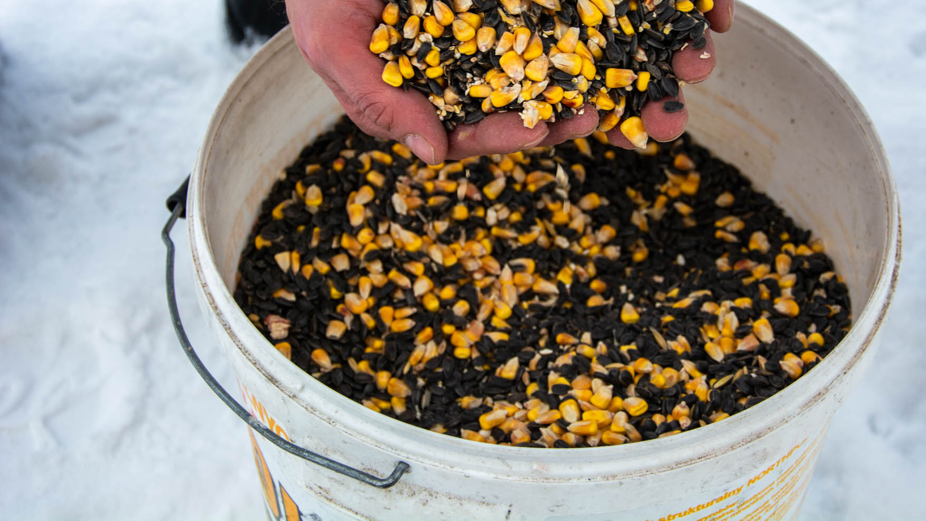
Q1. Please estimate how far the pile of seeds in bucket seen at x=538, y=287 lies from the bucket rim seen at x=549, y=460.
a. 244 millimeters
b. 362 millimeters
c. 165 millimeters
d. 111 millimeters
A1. c. 165 millimeters

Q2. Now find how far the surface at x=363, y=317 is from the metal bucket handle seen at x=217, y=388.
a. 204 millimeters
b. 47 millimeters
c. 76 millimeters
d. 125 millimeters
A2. d. 125 millimeters

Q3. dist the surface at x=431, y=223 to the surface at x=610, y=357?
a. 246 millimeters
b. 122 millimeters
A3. b. 122 millimeters

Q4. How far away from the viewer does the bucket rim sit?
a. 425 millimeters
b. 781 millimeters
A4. a. 425 millimeters

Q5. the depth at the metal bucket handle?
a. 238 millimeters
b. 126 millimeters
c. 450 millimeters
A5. c. 450 millimeters

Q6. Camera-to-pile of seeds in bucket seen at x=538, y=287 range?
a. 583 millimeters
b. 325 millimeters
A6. a. 583 millimeters

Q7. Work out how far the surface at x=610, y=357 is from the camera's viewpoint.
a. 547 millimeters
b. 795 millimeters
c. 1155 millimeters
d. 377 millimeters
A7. a. 547 millimeters

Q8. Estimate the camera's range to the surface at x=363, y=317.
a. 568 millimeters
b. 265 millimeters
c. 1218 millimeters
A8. a. 568 millimeters

